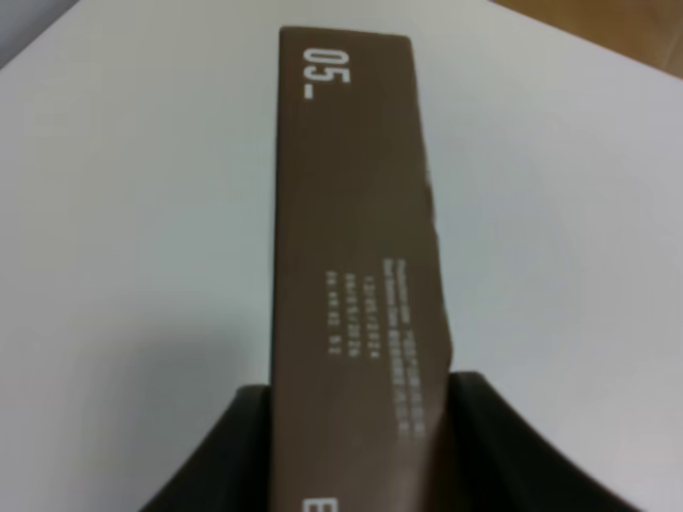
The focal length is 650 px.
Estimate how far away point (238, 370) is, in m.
0.263
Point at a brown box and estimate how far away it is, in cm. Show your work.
Pixel: (352, 268)
Opposite edges: (274, 269), (440, 272)
Apparent span = √((440 - 274)² + (272 - 269)²) = 166 px
Actual span ≈ 2.9 cm
Depth = focal length · actual span / apparent span = 650 · 2.9 / 166 = 11.4 cm
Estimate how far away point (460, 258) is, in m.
0.296
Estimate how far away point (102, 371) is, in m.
0.262
